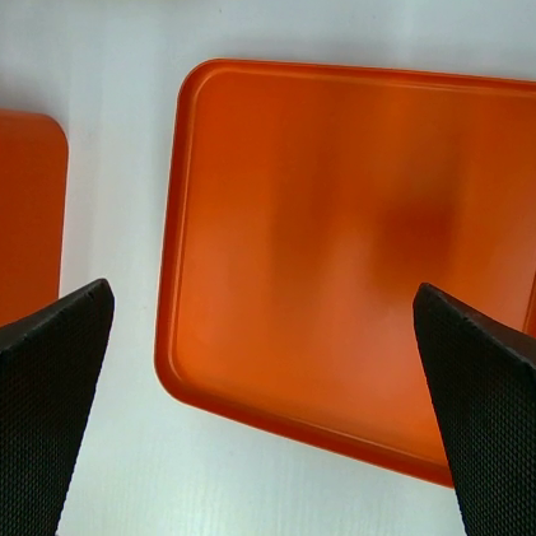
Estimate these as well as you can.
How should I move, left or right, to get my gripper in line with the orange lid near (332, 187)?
Right
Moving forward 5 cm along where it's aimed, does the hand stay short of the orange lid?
Yes
